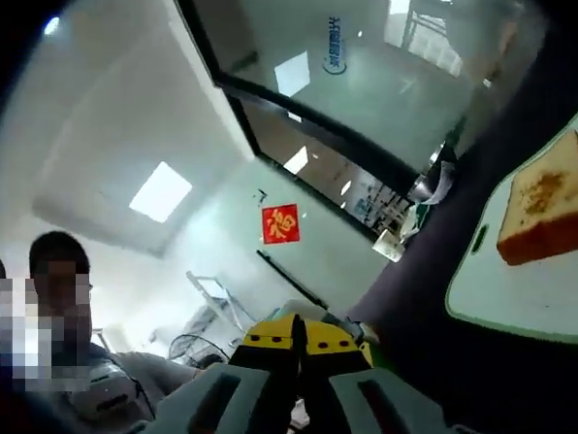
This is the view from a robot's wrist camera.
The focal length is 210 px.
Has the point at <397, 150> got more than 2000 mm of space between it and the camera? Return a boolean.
False
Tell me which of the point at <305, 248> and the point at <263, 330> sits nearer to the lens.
point at <263, 330>
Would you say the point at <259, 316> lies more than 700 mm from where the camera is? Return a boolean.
True
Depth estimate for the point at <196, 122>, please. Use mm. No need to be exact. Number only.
1151
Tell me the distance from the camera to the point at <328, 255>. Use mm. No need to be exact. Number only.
1138
